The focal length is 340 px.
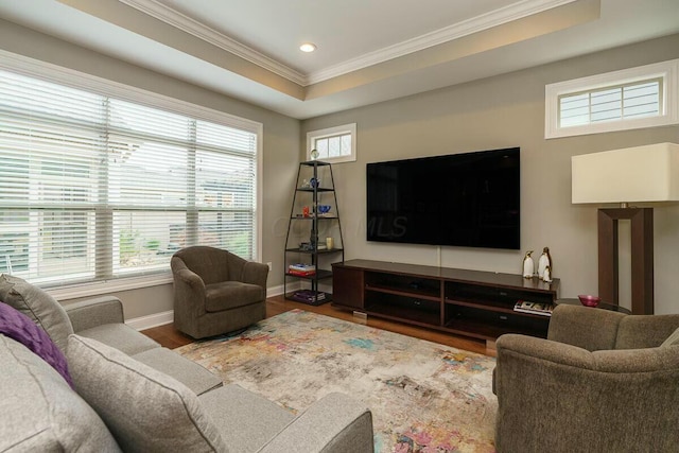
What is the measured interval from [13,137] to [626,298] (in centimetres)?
519

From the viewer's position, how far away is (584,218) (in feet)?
10.0

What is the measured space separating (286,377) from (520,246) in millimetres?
2523

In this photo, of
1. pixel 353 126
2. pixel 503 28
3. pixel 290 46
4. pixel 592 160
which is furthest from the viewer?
pixel 353 126

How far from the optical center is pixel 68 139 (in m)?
2.90

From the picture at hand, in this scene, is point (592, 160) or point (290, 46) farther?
point (290, 46)

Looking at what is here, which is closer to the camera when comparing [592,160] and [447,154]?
[592,160]

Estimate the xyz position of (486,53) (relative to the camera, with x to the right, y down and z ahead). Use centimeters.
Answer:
(130, -153, 299)

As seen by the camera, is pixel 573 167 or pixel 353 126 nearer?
pixel 573 167

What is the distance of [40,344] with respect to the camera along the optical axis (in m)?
1.01

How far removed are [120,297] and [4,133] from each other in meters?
1.63

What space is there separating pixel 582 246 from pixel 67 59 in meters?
4.81

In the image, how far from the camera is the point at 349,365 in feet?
8.61

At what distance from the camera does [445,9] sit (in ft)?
9.20

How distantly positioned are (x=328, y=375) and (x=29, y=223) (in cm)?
268

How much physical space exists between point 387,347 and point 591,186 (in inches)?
79.2

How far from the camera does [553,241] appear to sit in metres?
3.21

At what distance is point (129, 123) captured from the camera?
3277 mm

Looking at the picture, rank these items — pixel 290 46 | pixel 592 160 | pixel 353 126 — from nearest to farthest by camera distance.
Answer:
1. pixel 592 160
2. pixel 290 46
3. pixel 353 126

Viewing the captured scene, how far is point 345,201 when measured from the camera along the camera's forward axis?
4.69 meters

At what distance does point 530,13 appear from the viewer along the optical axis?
2.73 metres

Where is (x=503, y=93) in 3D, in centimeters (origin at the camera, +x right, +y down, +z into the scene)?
(168, -136, 345)

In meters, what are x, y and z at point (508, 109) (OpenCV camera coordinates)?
(1.72, -1.19, 3.42)
